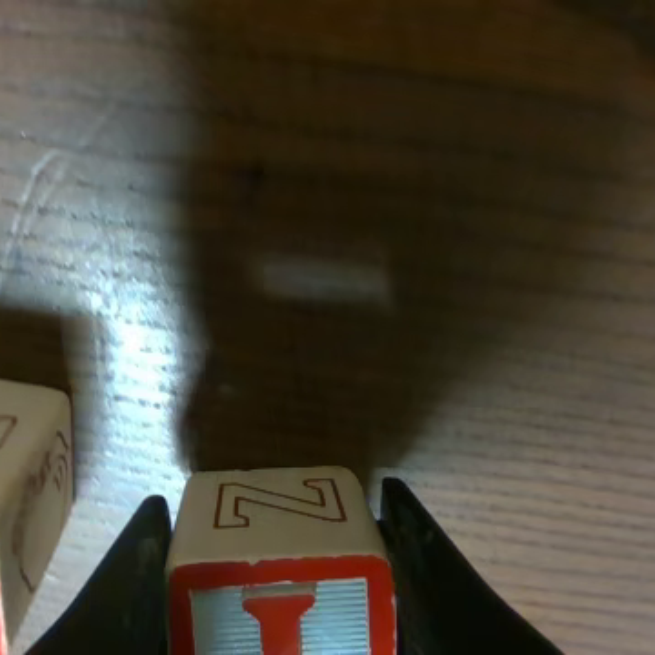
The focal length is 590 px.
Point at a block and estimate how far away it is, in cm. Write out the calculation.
Pixel: (277, 561)
Edges: (168, 561), (388, 561)
Size in the image = 388 - 168 = 220 px
Actual size: about 3.0 cm
Depth = focal length * actual size / size in the image = 590 * 3.0 / 220 = 8.0 cm
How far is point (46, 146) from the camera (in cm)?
8.0
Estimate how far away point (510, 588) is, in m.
0.113
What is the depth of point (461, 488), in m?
0.102
